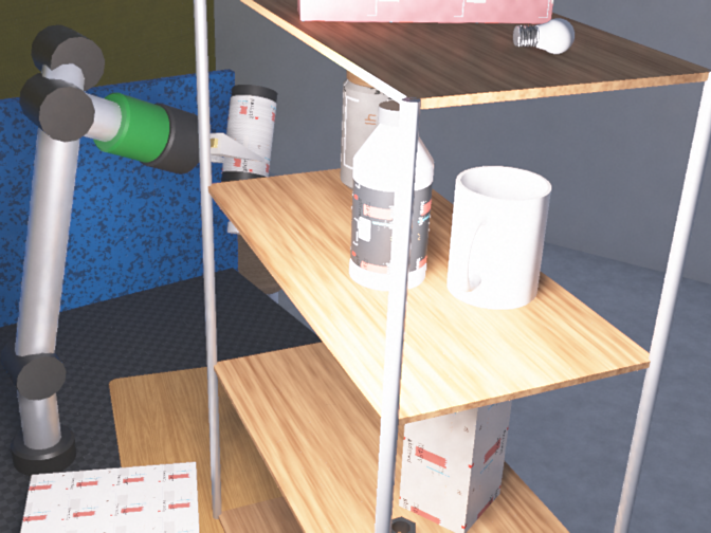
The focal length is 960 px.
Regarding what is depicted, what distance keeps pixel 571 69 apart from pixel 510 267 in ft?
0.655

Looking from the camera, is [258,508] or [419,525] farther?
[258,508]

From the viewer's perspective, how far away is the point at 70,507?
44.77 inches

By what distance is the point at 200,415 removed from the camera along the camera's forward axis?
140.3 cm

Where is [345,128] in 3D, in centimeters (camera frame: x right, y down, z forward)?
(-1.0, -14.2, 98.6)

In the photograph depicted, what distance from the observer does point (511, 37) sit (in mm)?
697

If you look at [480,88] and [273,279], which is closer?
[480,88]

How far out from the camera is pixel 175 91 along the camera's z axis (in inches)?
64.01

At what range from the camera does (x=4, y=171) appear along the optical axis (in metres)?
1.510

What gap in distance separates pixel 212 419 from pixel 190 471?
0.107 metres

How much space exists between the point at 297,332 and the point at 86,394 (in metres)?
0.368

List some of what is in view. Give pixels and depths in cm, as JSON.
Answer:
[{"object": "bottle", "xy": [380, 204], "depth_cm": 77.9}, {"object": "bulb", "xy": [546, 35], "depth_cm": 64.5}, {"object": "mug", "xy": [497, 236], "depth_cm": 76.2}]

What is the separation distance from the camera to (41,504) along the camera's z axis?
44.82 inches

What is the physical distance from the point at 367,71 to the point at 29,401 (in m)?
0.816

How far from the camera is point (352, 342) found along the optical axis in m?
0.734

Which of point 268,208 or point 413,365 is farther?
point 268,208

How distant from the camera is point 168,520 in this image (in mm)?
1122

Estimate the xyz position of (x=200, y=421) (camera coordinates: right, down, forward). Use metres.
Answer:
(-0.224, 0.224, 1.389)
